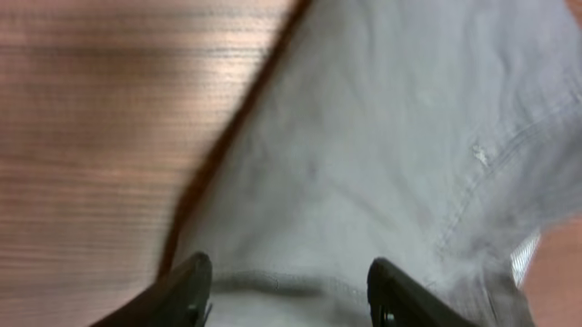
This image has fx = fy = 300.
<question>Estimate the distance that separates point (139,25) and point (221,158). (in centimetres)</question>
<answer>They're about 7.6 cm apart.</answer>
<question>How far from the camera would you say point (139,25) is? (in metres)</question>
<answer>0.138 m or so.</answer>
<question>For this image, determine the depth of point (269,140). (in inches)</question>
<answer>It's 6.8 in away.</answer>
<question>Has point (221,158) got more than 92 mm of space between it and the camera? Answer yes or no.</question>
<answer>Yes.</answer>
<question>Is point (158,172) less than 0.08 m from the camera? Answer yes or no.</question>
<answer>No.</answer>
